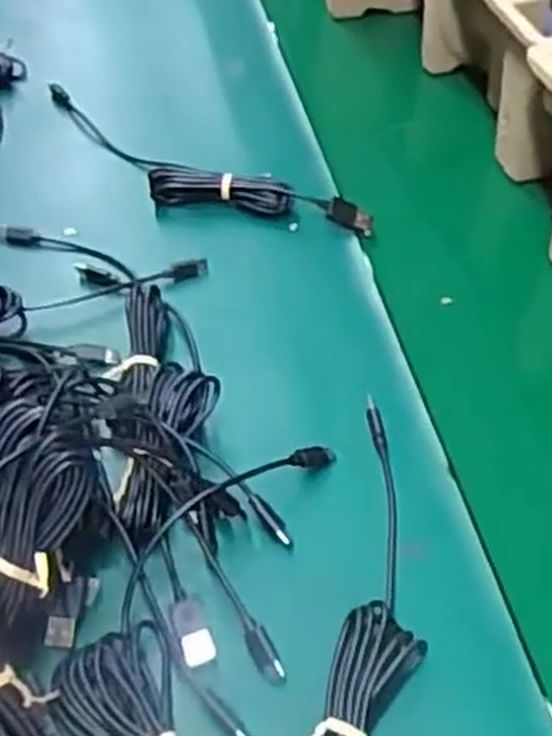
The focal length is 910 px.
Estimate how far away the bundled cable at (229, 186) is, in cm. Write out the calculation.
Edge pixels: (52, 100), (372, 229)
True size ≈ 22.2 cm
Apparent size = √((372 − 52)² + (229 − 100)²) = 345 px
Depth = focal length × true size ÷ apparent size = 910 × 22.2 ÷ 345 = 58.6 cm
